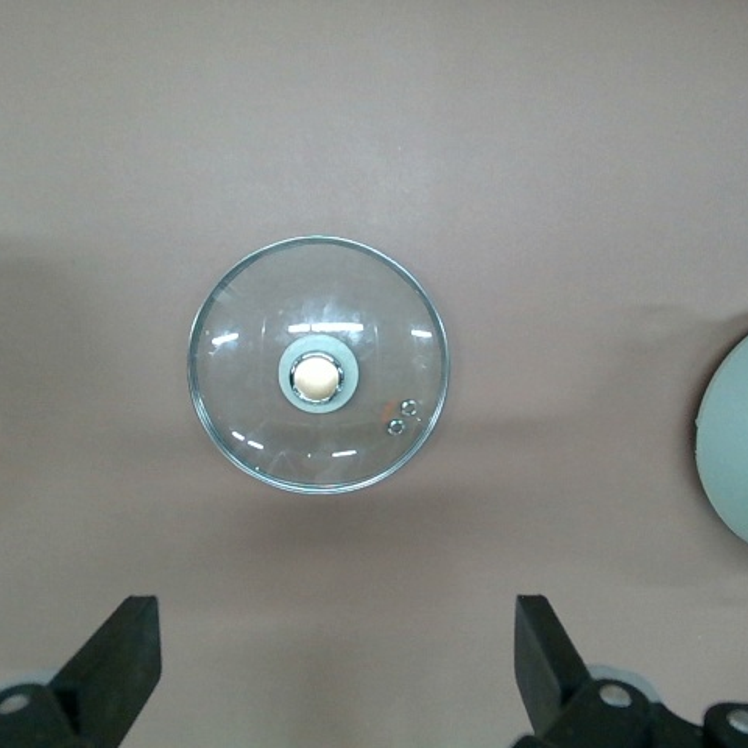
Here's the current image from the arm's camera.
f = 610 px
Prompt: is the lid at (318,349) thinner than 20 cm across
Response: No

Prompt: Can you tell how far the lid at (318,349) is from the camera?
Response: 53.3 cm.

